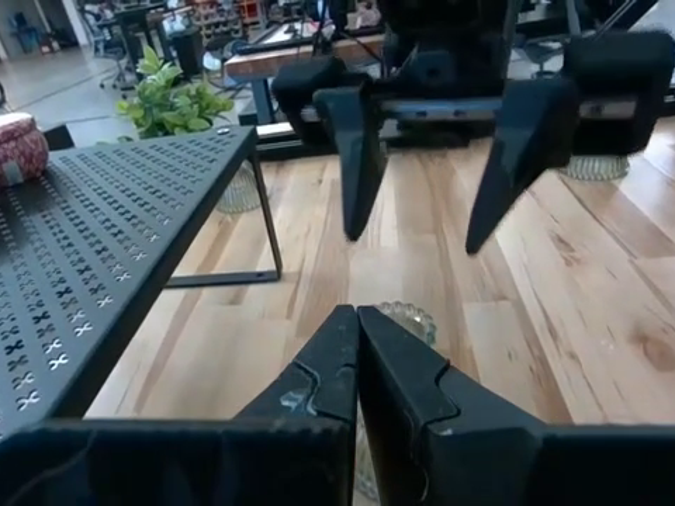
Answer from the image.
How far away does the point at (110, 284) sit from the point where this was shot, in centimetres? 18.4 centimetres.
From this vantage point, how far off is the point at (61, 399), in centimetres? Around 13.3 centimetres.
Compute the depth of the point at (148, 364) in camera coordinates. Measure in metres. Close to 0.341 metres.
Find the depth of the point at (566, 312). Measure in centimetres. 33.2 centimetres or so.
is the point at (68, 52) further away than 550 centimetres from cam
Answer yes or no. no
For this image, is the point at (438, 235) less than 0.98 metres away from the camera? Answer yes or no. yes
